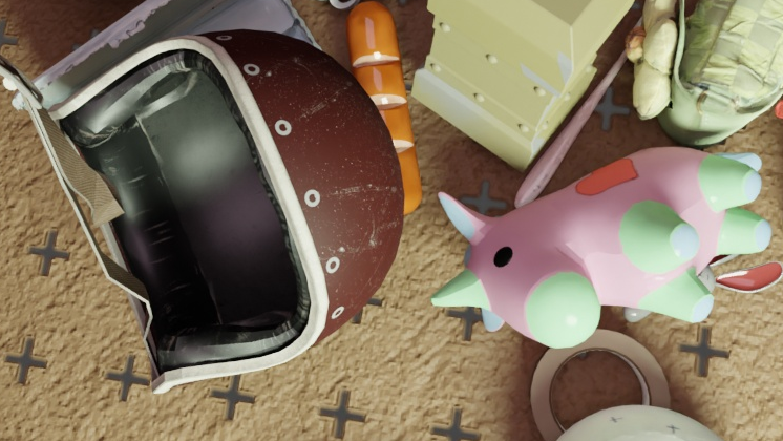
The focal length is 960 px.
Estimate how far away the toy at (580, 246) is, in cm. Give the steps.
Endpoints: (432, 296), (771, 229)
True span ≈ 23.6 cm
Span in the image = √((771 − 432)² + (296 − 229)²) = 346 px
Depth = focal length × true span / span in the image = 960 × 23.6 / 346 = 65.5 cm
